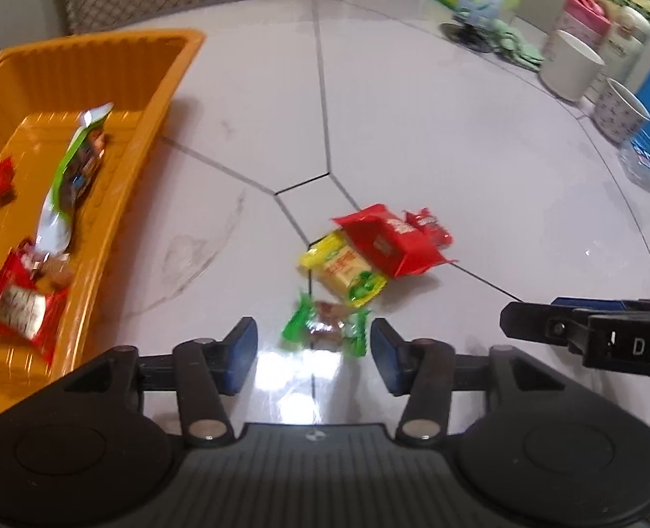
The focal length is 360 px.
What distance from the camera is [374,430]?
6.3cm

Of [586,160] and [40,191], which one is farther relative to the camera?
[586,160]

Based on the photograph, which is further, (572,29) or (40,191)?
(572,29)

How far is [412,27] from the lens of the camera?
1.402 feet

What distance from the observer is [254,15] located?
374 mm

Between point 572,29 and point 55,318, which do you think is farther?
point 572,29

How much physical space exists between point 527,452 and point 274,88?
0.323 metres

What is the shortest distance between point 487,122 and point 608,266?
0.628 ft

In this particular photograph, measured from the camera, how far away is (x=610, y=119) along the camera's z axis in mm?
365

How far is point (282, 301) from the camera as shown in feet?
0.671

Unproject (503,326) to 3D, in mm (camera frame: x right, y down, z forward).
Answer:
(93, 34, 172)

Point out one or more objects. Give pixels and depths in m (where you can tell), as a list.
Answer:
- orange basket [80, 40]: 0.201 m
- green-wrapped candy [325, 326]: 0.185 m
- white table [447, 133]: 0.307 m
- small red candy [429, 223]
- red packet [388, 240]: 0.198 m
- yellow packet [344, 272]: 0.204 m

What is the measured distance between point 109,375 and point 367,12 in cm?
53.6

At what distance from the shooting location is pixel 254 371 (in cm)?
18.3

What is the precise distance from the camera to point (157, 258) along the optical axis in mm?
203

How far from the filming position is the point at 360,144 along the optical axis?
0.278 m

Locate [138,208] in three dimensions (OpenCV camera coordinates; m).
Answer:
(-0.123, -0.035, 0.217)
